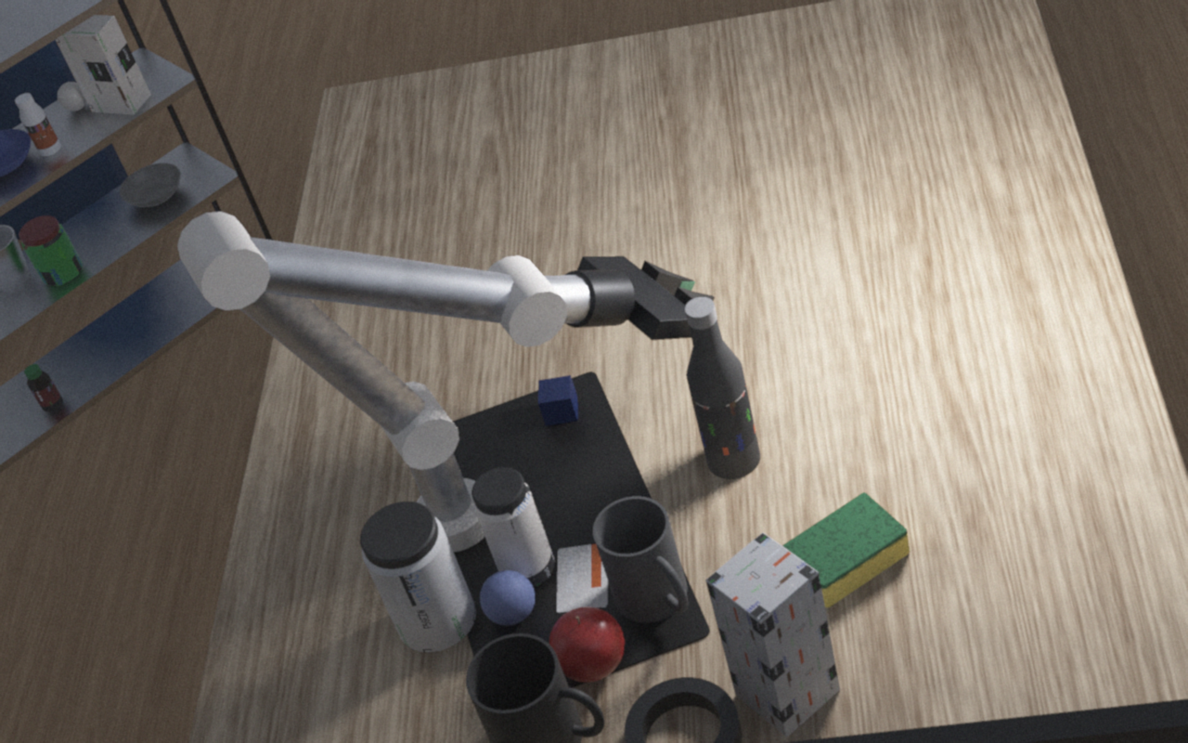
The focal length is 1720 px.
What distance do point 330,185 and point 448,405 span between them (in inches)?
20.37

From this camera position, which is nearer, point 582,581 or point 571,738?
point 571,738

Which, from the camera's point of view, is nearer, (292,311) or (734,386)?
(292,311)

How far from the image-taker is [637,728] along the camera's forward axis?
1.646 m

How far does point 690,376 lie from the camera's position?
179.2 cm

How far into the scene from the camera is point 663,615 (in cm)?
175.4

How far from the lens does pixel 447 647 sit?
1.782 meters

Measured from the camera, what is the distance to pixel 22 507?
3185 millimetres

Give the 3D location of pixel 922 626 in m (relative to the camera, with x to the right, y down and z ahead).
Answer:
(0.323, 0.251, 1.690)

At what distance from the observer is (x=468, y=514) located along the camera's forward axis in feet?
6.133

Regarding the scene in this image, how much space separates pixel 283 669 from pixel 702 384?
1.759 ft

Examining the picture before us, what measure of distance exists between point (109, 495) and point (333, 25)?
1.497 m

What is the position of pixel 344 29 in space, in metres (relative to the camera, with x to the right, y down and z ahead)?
(-0.603, -0.827, 4.152)

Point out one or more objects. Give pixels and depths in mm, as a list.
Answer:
- ball (507, 597): 1756 mm
- mug (521, 683): 1694 mm

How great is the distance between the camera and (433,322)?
2167 mm

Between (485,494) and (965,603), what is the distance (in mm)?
491

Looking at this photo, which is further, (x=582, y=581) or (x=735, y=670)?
(x=582, y=581)

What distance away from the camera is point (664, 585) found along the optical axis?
5.668ft
